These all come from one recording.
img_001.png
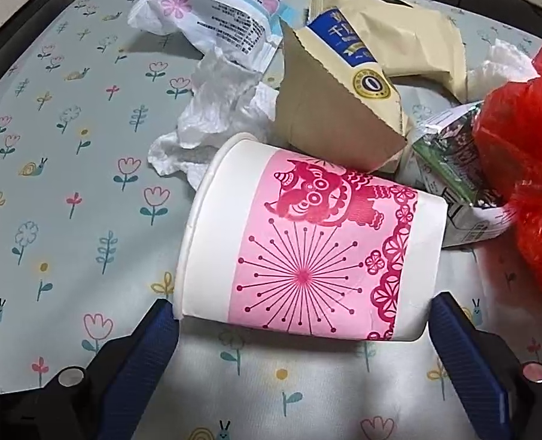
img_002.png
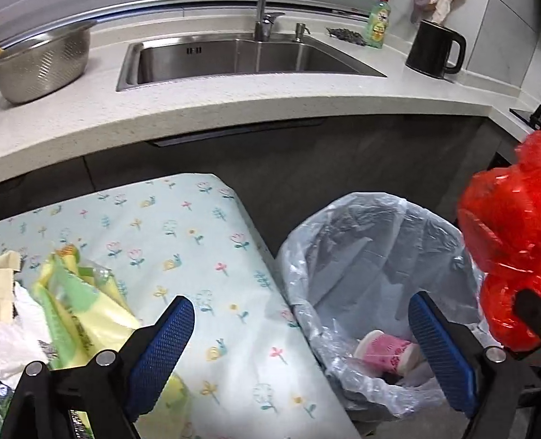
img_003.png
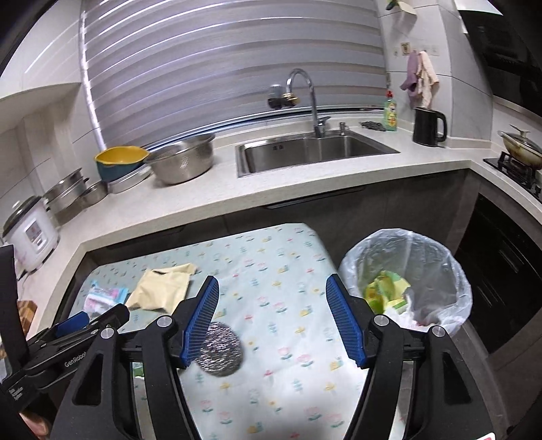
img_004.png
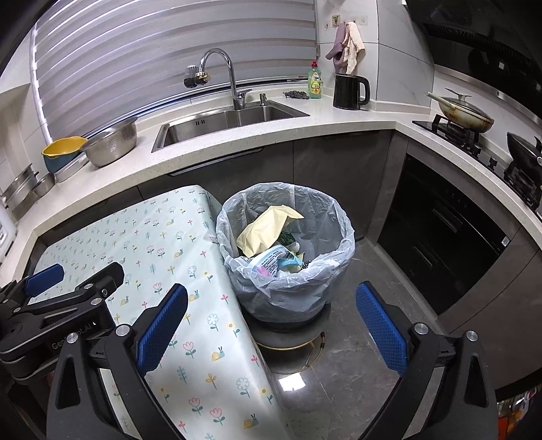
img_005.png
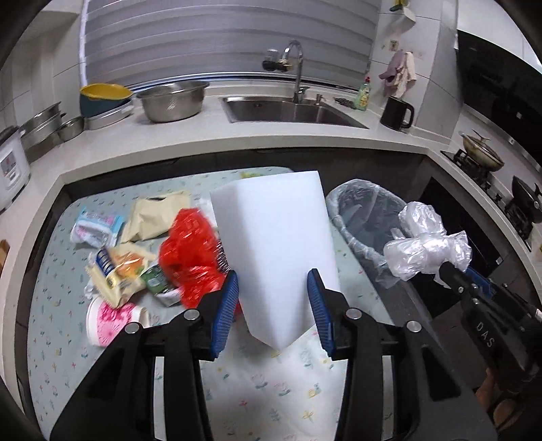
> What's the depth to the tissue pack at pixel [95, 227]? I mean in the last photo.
284 mm
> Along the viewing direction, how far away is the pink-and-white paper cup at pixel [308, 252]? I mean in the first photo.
115 mm
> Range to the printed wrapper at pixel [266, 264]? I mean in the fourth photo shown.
372 mm
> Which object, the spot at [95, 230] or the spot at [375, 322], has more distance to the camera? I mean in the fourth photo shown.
the spot at [95, 230]
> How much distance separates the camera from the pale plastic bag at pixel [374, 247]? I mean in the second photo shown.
393 mm
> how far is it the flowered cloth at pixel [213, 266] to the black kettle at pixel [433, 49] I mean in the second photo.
828 mm
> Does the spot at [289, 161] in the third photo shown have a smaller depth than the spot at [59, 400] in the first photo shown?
no
